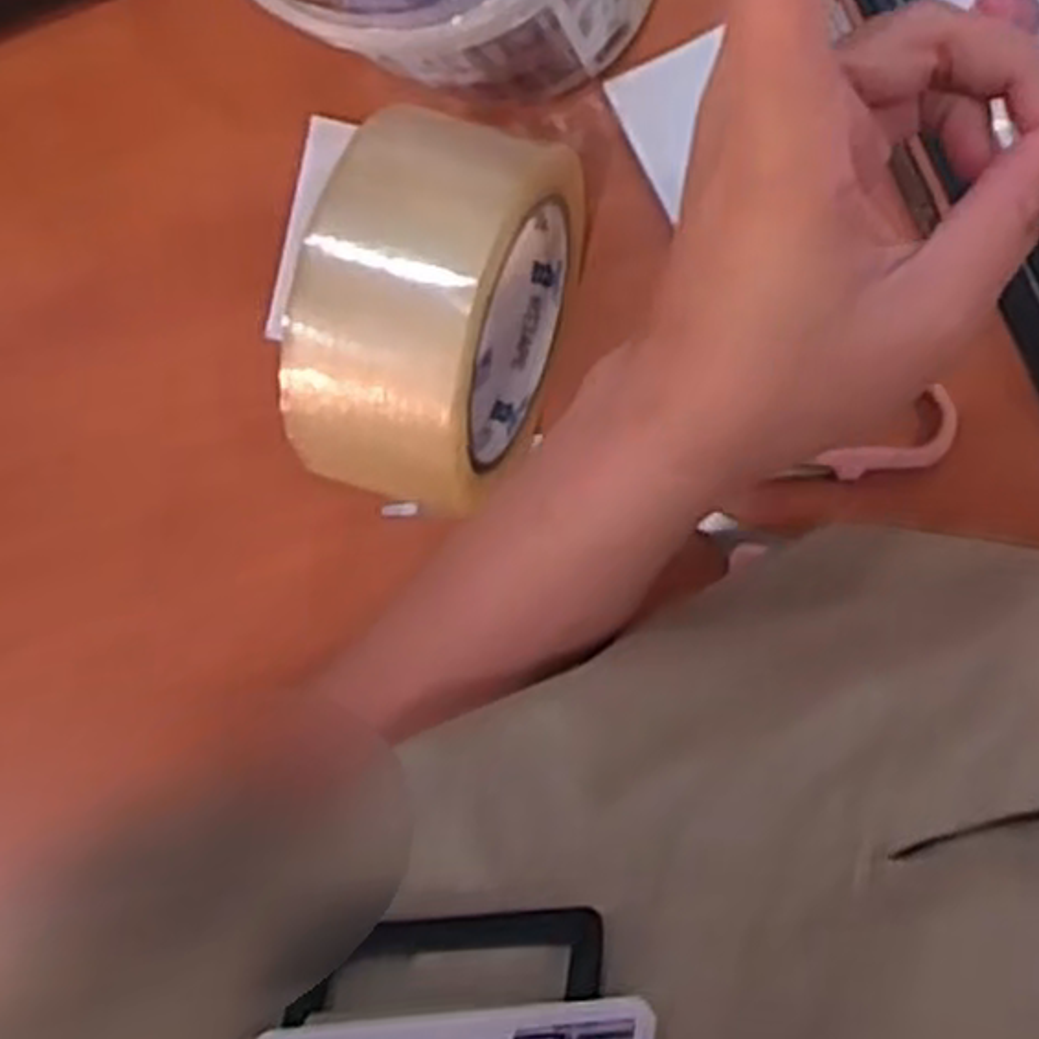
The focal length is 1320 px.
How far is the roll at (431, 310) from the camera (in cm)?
38.0
